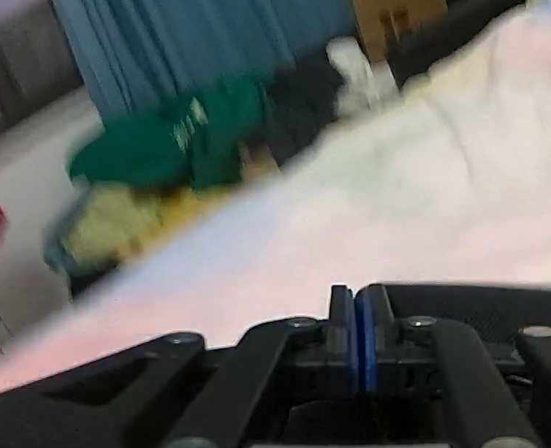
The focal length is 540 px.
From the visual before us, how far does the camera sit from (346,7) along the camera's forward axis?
183.2 cm

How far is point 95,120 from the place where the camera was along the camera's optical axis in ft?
5.597

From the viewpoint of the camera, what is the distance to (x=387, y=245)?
15.70 inches

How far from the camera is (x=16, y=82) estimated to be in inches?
68.10

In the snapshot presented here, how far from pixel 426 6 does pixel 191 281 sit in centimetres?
140.8

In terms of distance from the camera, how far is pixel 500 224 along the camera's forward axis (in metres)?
0.352

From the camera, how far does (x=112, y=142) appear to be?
1.566 m

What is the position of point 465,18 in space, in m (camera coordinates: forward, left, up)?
(1.149, -0.433, 0.476)

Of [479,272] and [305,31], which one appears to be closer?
[479,272]

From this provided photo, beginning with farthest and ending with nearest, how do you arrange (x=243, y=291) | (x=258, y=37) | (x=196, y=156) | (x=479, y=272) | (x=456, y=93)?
(x=258, y=37) → (x=196, y=156) → (x=456, y=93) → (x=243, y=291) → (x=479, y=272)

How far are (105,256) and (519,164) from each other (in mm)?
1242

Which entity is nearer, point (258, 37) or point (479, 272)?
point (479, 272)

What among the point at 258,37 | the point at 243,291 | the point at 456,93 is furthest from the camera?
the point at 258,37

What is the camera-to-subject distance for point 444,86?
0.646 meters

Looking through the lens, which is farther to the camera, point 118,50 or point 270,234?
point 118,50

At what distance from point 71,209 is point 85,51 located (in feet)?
1.574

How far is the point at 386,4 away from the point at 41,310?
1.514 meters

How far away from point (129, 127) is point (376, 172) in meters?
1.222

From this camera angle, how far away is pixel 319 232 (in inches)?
18.50

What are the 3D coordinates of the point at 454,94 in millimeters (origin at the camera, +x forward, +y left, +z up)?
(604, -208, 151)

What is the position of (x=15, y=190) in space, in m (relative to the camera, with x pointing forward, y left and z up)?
(1.649, 0.857, 0.093)

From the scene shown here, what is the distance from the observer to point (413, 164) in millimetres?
501

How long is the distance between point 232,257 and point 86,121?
1368mm
